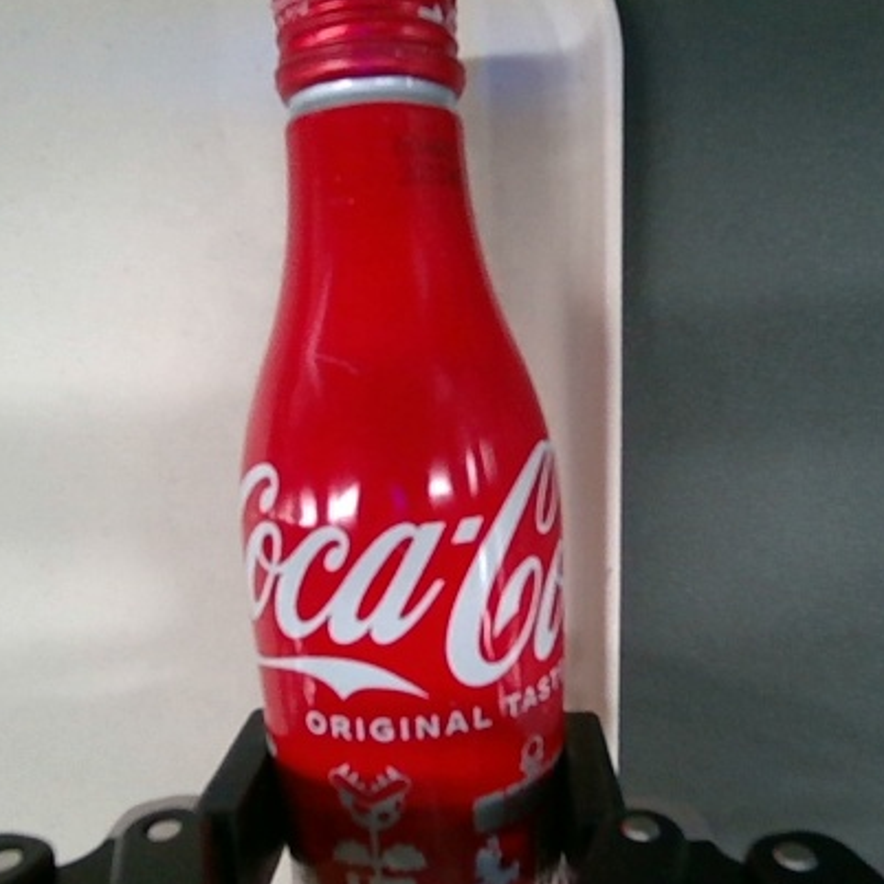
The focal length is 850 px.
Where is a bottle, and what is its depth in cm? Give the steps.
Position in the image: (401, 493)
Opposite edges: (243, 480), (553, 464)
Size in the image = √((553 - 243)² + (480 - 464)²) = 310 px
Real size ≈ 4.5 cm
Depth = focal length × real size / size in the image = 850 × 4.5 / 310 = 12.3 cm
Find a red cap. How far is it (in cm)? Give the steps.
Position in the image: (357, 12)
Opposite edges: (277, 28), (453, 19)
Size in the image = √((453 - 277)² + (28 - 19)²) = 176 px
Real size ≈ 2.5 cm
Depth = focal length × real size / size in the image = 850 × 2.5 / 176 = 12.1 cm
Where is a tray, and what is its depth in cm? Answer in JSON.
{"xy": [20, 196], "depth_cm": 17.3}
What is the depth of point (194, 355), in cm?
17.8
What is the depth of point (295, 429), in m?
0.116
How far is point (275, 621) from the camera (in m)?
0.121
